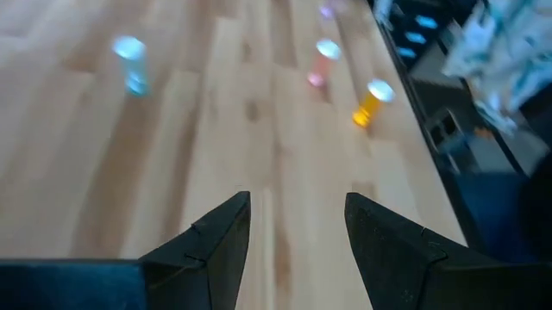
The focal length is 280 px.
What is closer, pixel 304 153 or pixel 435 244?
pixel 435 244

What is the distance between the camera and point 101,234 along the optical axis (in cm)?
24.1

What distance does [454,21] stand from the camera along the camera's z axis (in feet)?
2.255

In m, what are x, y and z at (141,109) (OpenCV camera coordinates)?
(-0.159, -0.055, 0.322)

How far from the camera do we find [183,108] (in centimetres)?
33.7

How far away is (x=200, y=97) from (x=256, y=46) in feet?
0.480

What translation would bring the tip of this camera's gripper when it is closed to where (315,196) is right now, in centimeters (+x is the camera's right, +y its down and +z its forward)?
(3.2, 2.5, 20.2)

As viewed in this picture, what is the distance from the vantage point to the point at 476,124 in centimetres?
194.8

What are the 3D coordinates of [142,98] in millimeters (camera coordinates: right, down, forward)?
(-161, -70, 332)

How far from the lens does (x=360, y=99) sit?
0.423 meters

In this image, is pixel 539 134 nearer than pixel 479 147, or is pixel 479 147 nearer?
pixel 479 147

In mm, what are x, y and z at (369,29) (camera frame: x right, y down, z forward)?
(183, -255, 552)

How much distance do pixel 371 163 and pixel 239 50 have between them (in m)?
0.255

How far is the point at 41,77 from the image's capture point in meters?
0.316

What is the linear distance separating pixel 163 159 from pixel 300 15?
15.27 inches

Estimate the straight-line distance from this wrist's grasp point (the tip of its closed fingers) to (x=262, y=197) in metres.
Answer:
0.190

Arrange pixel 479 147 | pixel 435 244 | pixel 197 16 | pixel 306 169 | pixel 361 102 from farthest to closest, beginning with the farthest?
pixel 479 147
pixel 197 16
pixel 361 102
pixel 306 169
pixel 435 244

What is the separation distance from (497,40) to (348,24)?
86.10 inches

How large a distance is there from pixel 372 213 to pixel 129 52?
0.298 metres

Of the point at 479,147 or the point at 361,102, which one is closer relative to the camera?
the point at 361,102

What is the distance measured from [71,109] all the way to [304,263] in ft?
0.973

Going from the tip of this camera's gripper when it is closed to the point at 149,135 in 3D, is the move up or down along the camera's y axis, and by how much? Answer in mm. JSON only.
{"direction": "up", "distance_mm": 43}

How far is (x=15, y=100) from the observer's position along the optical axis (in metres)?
0.293

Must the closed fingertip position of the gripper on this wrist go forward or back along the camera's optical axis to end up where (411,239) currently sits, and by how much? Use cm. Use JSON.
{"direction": "back", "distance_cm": 4.1}

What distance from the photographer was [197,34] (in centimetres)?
42.2

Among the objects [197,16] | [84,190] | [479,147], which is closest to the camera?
[84,190]

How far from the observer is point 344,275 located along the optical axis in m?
0.270
